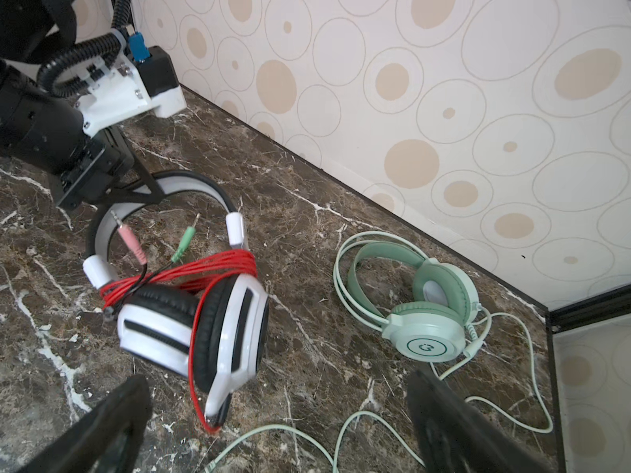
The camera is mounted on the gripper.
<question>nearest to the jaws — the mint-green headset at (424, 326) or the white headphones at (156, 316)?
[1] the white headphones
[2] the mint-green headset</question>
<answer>1</answer>
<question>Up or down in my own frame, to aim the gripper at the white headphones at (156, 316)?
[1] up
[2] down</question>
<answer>2</answer>
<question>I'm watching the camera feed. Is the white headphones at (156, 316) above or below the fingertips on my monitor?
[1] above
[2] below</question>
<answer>1</answer>
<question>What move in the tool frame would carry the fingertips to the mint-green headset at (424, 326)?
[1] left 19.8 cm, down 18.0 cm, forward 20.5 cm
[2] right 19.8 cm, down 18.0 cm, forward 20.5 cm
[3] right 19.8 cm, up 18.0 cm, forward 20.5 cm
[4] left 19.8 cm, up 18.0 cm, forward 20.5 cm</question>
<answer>2</answer>
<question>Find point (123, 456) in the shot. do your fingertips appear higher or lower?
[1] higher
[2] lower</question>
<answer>1</answer>
